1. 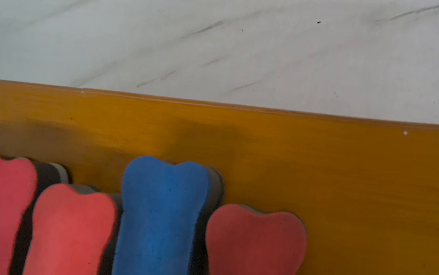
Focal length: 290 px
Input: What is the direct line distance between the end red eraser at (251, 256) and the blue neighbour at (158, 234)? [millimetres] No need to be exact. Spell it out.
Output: Thirty-eight millimetres
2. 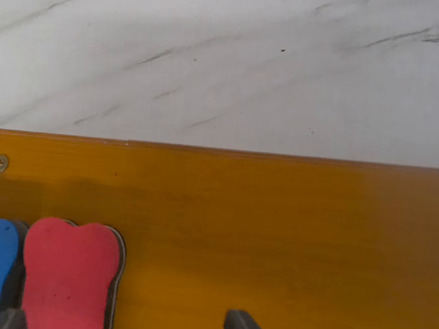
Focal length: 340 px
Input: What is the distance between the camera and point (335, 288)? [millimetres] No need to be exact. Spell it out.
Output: One hundred sixty millimetres
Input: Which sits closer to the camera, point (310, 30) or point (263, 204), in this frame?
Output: Point (263, 204)
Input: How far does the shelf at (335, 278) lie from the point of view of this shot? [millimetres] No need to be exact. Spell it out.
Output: One hundred sixty millimetres
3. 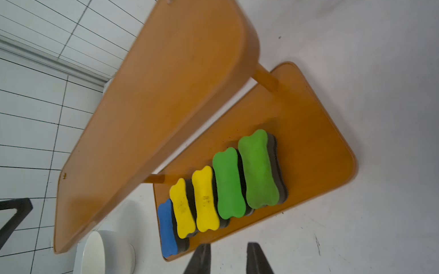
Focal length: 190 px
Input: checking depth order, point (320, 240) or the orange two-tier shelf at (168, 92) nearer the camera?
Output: The orange two-tier shelf at (168, 92)
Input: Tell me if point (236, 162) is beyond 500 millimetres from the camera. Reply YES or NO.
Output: NO
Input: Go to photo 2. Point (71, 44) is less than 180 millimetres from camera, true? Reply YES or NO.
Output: NO
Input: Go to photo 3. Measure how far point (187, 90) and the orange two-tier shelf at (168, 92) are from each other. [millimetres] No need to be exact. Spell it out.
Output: Eighteen millimetres
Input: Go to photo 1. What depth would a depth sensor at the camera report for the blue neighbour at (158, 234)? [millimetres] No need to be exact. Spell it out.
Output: One hundred seventeen millimetres
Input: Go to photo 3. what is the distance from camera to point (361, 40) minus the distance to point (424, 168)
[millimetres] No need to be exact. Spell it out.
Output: Forty-seven millimetres
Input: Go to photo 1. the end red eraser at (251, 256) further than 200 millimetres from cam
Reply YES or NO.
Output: NO
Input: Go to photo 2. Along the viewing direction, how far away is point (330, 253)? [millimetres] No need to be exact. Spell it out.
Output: One hundred sixty-two millimetres
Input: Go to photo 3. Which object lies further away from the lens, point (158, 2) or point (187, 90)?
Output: Point (158, 2)
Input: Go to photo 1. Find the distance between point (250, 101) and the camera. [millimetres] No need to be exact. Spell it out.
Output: Two hundred eighty-five millimetres
